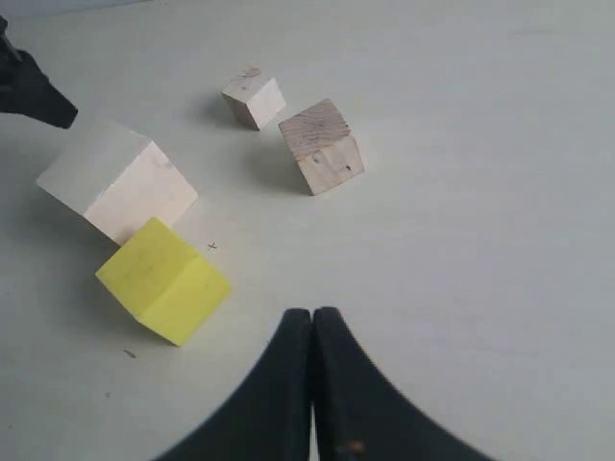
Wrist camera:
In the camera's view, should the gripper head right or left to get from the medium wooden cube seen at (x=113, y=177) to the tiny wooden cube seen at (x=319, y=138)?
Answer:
right
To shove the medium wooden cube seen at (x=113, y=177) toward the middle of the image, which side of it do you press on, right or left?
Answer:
left
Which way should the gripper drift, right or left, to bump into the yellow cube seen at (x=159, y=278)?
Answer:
left
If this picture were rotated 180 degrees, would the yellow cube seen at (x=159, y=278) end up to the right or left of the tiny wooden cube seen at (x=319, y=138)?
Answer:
right
